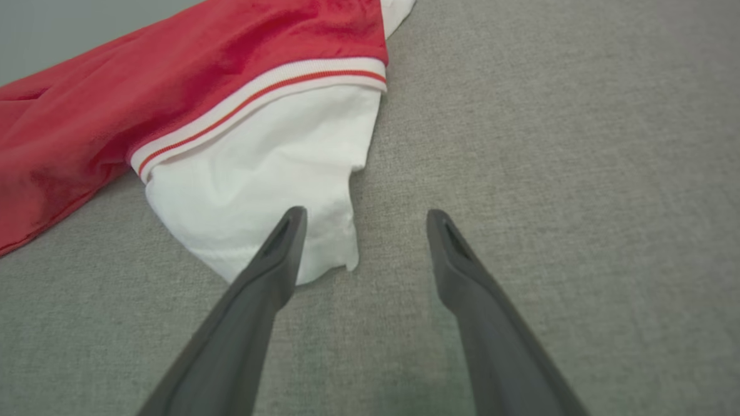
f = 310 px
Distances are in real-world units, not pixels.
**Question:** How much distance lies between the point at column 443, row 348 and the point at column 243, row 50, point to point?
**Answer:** about 17.1 cm

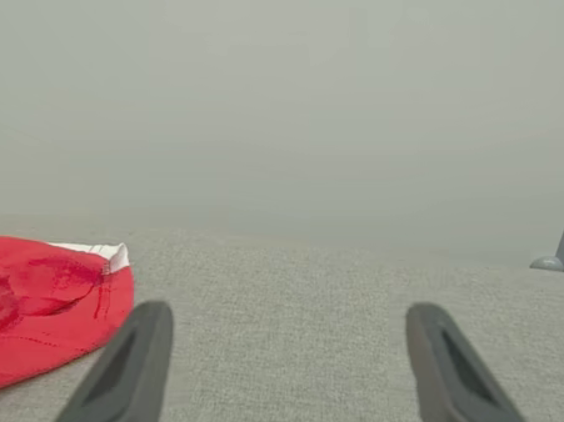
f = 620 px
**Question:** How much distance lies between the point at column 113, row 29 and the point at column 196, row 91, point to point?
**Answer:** about 10.8 cm

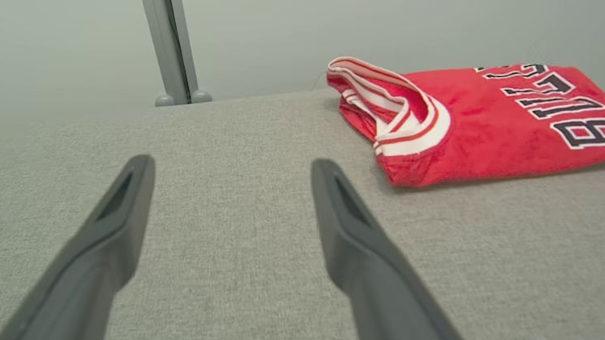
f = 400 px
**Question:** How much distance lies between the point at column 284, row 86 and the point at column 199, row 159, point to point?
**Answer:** about 42.9 cm

